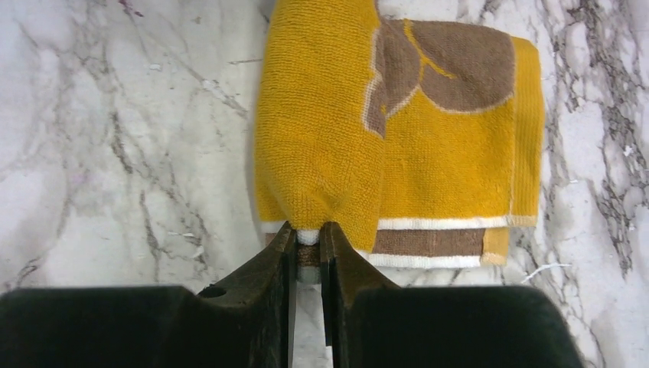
Estimate the real-world distance between the towel seen at column 428, row 161 and the surface at column 462, row 76. (in mm)
Answer:
Approximately 51 mm.
Compute the depth of the towel seen at column 428, row 161 in camera coordinates. (in mm)
Answer:
Approximately 177 mm.
Depth of the surface at column 436, row 221 minus depth of the surface at column 294, row 50 in mm?
Answer:
Approximately 34 mm.
Could you estimate how far the surface at column 462, row 76 is from the camera in mm?
Answer:
Approximately 181 mm.
Looking at this photo, is the surface at column 503, row 237 farther from the camera than the surface at column 136, row 109?
Answer:
Yes.
Between the surface at column 436, row 221 and the surface at column 294, row 50, what's the distance in mm?
Answer:
Approximately 112 mm.
I'd like the distance from the camera to the surface at column 138, row 251. (in mm)
Answer:
Approximately 157 mm.
